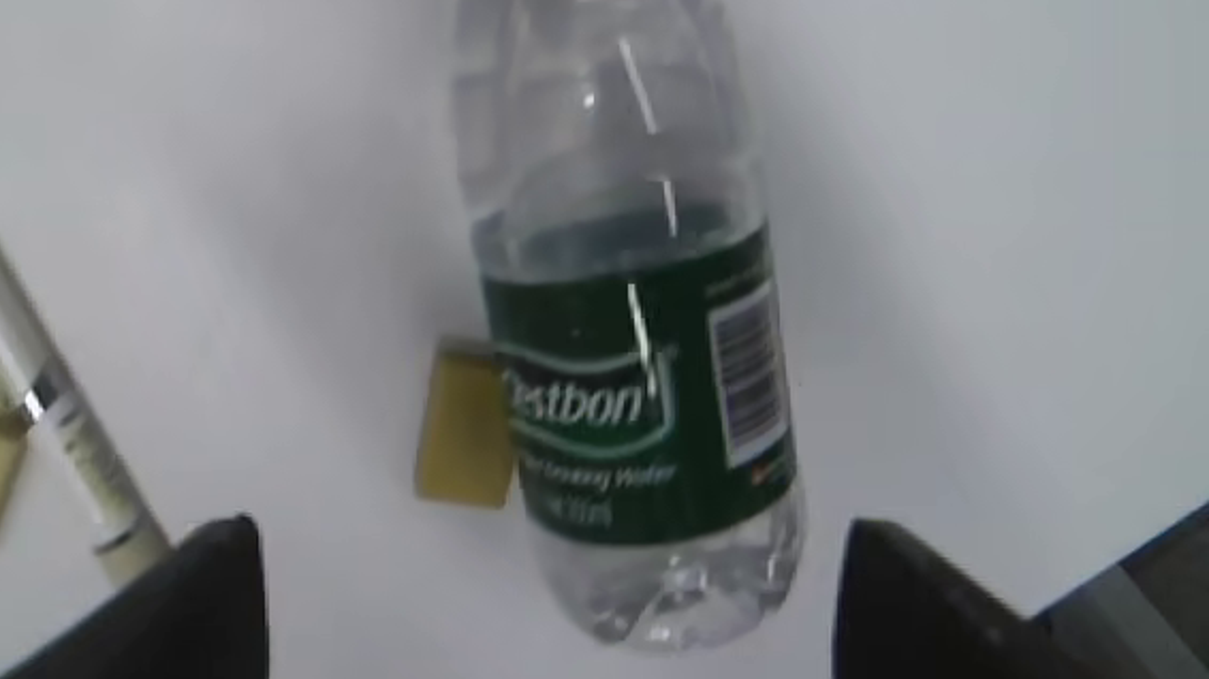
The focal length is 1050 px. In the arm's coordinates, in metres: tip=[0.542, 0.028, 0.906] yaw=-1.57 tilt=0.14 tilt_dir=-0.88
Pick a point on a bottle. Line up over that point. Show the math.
Bottle: at (614, 197)
Going straight down, the gripper lands at: (490, 355)
Error right in the image ≈ 0.021 m
Error up in the image ≈ 0.033 m
Image right, in the arm's axes = (cos(yaw), sin(yaw)) = (cos(-1.57), sin(-1.57)) = (0.001, -1.000)
Image up, in the arm's axes = (-sin(yaw), cos(yaw)) = (1.000, 0.001)
Move = error right · image right + error up · image up = 0.021 · (0.001, -1.000) + 0.033 · (1.000, 0.001) = (0.033, -0.021) m
New position = tip + move = (0.542, 0.028) + (0.033, -0.021) = (0.575, 0.007) m
Length of the move = √(0.033² + (-0.021)²) = 0.039 m
Lined up before the move (within 0.02 m)? 0.039 ≥ 0.02, so no
